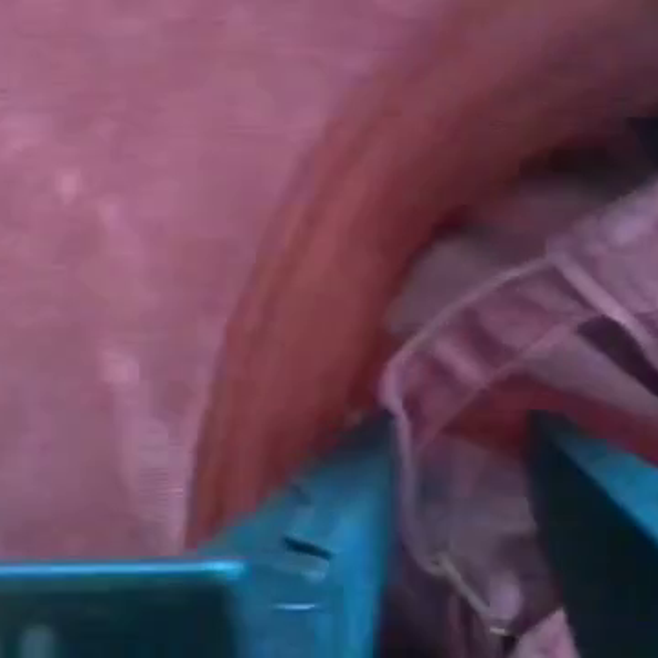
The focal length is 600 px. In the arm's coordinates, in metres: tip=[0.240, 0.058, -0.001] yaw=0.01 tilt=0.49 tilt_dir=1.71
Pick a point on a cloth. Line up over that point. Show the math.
Cloth: at (450, 366)
Going straight down, the gripper lands at: (470, 431)
Offset right in the image: about -0.004 m
Offset up in the image: about 0.011 m
Image right, in the arm's axes = (cos(yaw), sin(yaw)) = (cos(0.01), sin(0.01)) = (1.000, 0.010)
Image up, in the arm's axes = (-sin(yaw), cos(yaw)) = (-0.010, 1.000)
Move = offset right * image right + offset up * image up = -0.004 * (1.000, 0.010) + 0.011 * (-0.010, 1.000) = (-0.004, 0.011) m
Target = tip + move = (0.240, 0.058) + (-0.004, 0.011) = (0.236, 0.069) m
Length of the move = sqrt((-0.004)^2 + 0.011^2) = 0.012 m
Lined up before the move (within 0.02 m)? 0.012 < 0.02, so yes
